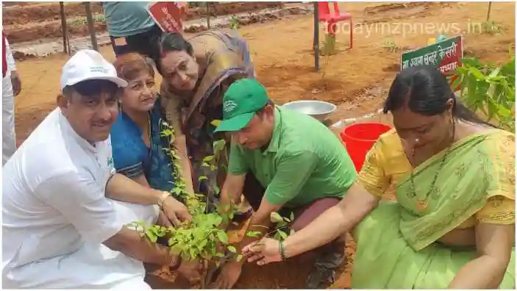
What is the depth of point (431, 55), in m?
3.641
